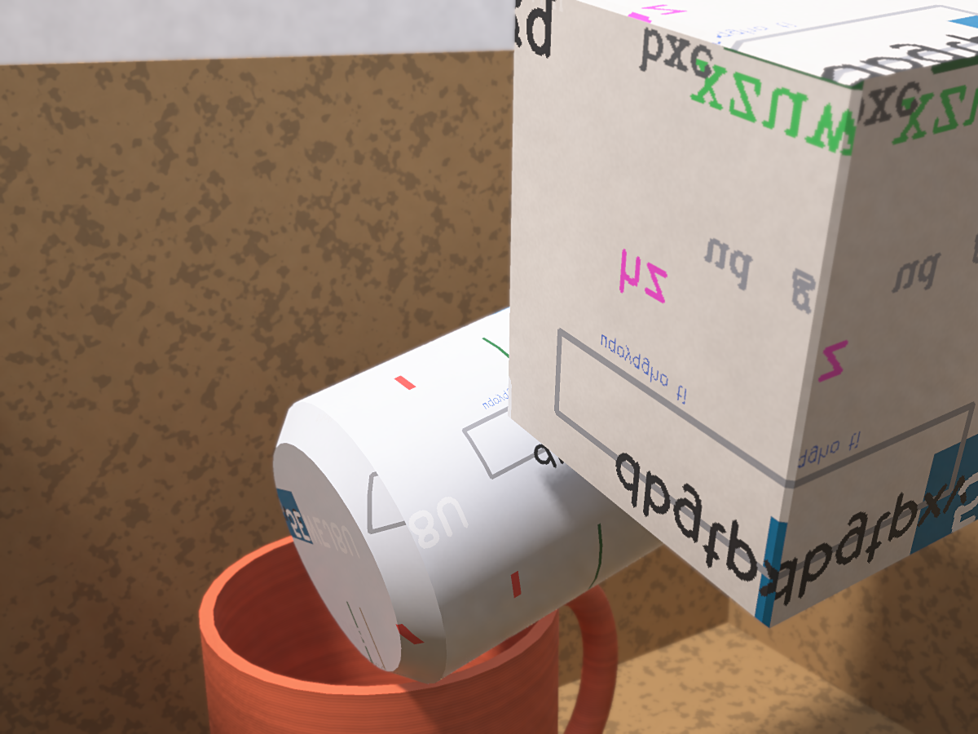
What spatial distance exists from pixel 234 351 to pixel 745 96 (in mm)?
201

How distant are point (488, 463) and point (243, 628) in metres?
0.104

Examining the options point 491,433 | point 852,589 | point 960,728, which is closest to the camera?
point 491,433

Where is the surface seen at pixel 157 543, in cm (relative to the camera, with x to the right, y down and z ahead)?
(-8.9, 4.7, 30.5)

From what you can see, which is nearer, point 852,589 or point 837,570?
point 837,570

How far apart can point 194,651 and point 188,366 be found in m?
0.083

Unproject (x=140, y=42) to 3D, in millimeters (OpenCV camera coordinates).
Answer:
(-742, -692, 2417)

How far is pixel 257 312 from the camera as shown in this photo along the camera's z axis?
1.000ft

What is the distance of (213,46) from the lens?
94.53 inches

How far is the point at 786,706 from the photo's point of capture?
1.271 ft

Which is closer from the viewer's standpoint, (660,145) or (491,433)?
(660,145)

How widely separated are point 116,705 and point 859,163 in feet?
0.858

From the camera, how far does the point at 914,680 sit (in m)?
0.368

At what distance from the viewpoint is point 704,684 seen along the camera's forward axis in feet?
1.315

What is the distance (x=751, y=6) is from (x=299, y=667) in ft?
0.699

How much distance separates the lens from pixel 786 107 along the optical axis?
0.126m

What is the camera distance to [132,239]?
282 mm

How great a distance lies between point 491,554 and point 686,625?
0.805 ft

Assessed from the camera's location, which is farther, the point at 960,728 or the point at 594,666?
the point at 960,728

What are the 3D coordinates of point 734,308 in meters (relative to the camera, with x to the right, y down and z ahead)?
(0.031, -0.007, 0.142)

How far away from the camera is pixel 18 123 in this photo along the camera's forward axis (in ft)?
0.859

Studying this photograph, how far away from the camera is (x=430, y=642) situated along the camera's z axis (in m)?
0.205

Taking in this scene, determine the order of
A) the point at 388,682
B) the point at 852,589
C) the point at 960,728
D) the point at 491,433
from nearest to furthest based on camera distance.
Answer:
the point at 491,433 < the point at 388,682 < the point at 960,728 < the point at 852,589
